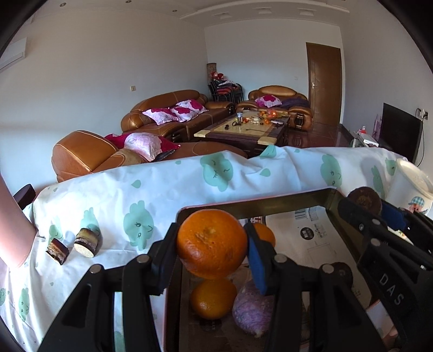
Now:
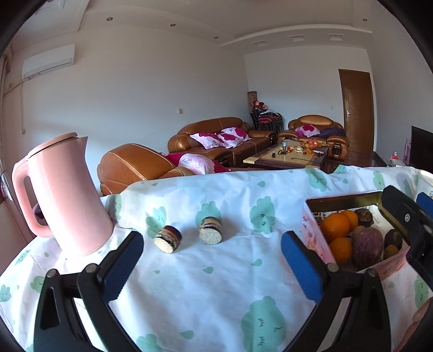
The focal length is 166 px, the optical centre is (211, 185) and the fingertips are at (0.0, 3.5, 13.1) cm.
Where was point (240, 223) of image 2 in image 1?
[116, 233]
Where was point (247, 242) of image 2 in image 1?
[118, 258]
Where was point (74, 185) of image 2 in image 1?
out of view
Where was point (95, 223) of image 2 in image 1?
[17, 235]
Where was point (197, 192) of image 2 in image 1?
[80, 197]
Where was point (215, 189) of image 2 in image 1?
[93, 193]
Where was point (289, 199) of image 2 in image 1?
[169, 204]
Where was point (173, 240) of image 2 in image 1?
[57, 254]
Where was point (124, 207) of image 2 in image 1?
[37, 215]
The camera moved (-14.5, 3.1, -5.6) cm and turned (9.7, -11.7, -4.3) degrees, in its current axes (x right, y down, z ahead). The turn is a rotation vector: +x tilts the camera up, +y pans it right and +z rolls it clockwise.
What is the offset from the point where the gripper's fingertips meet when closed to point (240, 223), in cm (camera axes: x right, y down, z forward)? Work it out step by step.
In image 1: (116, 233)
Lens distortion: too large to triangulate
Estimated depth ≈ 26.4 cm
Right of the camera ≈ 4.8 cm
Down from the camera ≈ 6.2 cm
Offset = (right, down, depth) − fingertips = (4.8, 6.2, 26.4) − (0.0, 3.5, 13.1) = (4.8, 2.7, 13.3) cm
Between the fingers? no
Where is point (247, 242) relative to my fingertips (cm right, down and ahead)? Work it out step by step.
In image 1: (118, 258)
Lens distortion: too large to triangulate
Estimated depth ≈ 23.2 cm
Right of the camera ≈ 5.4 cm
Down from the camera ≈ 8.4 cm
Offset = (right, down, depth) − fingertips = (5.4, 8.4, 23.2) − (0.0, 3.5, 13.1) = (5.4, 4.9, 10.1) cm
Between the fingers? no
